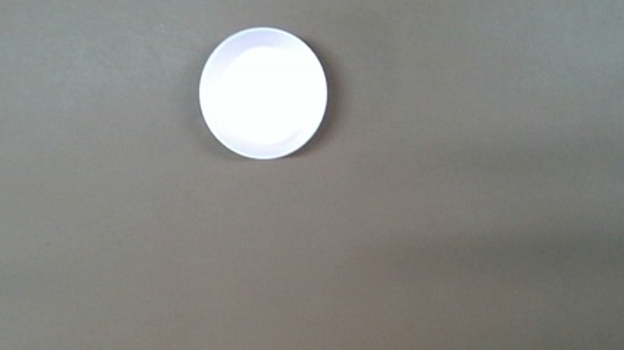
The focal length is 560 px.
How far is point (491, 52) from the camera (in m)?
0.535
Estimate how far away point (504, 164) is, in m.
0.558
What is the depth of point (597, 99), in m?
0.537
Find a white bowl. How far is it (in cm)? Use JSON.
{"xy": [263, 79], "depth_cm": 54.7}
